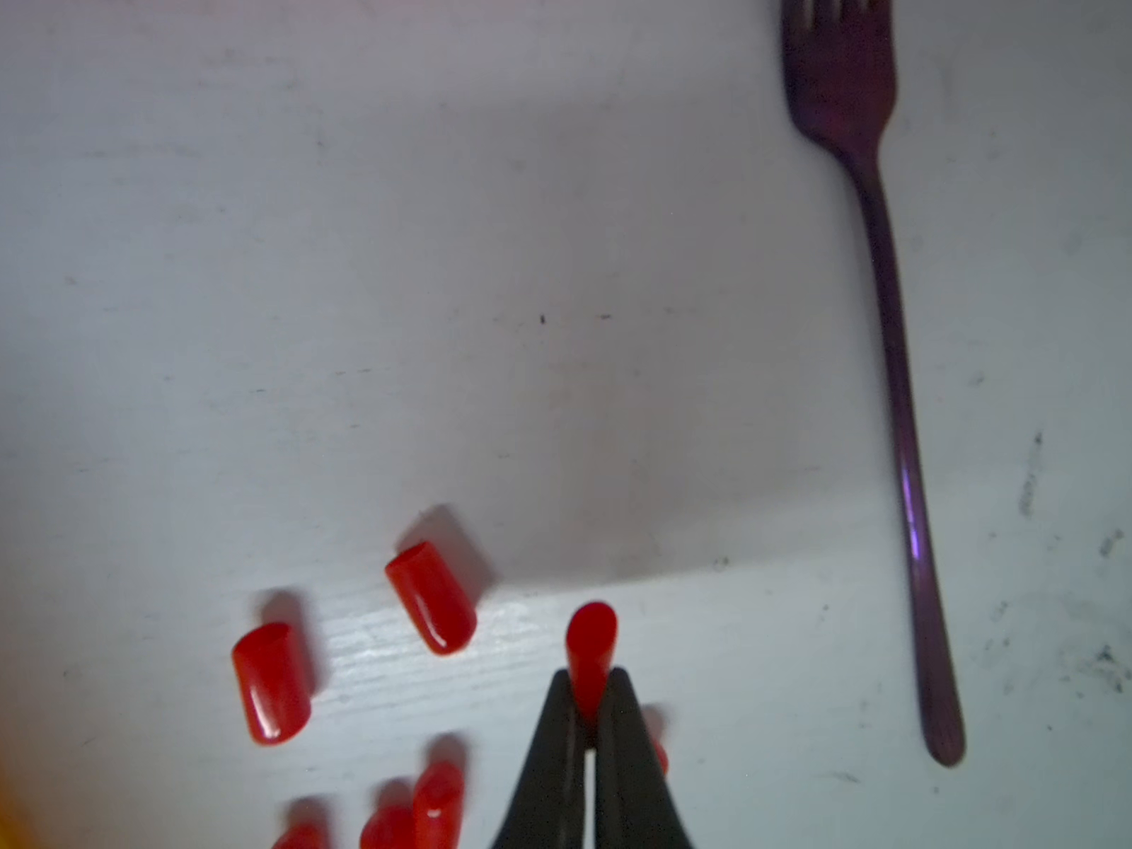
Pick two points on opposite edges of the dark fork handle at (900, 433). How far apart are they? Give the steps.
Actual span: about 15.2 cm
Edges: (862, 167), (949, 766)
Span in pixels = sqrt((949 - 862)^2 + (766 - 167)^2) = 605 px
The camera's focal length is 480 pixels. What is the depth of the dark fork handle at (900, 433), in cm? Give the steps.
Distance = focal length * actual span / span in pixels = 480 * 15.2 / 605 = 12.1 cm
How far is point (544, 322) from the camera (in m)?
0.101
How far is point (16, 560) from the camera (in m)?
0.098
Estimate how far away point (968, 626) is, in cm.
12.9
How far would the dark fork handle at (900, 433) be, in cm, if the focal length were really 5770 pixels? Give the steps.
Distance = focal length * actual span / span in pixels = 5770 * 15.2 / 605 = 145.0 cm
